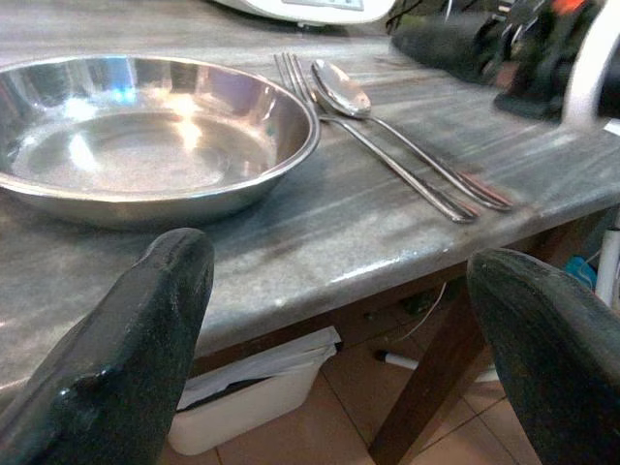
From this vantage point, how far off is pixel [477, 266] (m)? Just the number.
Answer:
0.097
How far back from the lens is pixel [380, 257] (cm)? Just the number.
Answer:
17.3
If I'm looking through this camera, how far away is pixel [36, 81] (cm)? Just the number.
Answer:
19.3
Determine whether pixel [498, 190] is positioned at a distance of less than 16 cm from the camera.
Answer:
Nope
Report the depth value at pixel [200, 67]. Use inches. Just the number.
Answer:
9.3
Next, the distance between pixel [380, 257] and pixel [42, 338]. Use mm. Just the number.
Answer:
126
